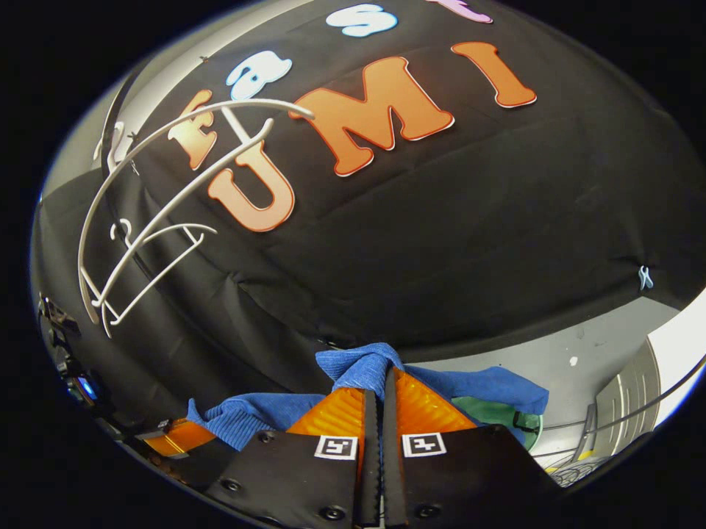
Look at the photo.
What distance separates point <215, 181> from the camera, in m?

0.651

Is point <427, 328> set back farther from the camera than point <204, 292>?

Yes

Is distance camera to point <535, 247> smaller than 1 meter?

Yes

Distance of point <554, 263> from the lens, in m?

0.672

How far does point <195, 358> lie from the point of view of this shot, in m?

0.838

what is distance of point <539, 381> to the camera
[m]

0.681

distance point <195, 358> and point <539, 381>
[m]

1.583

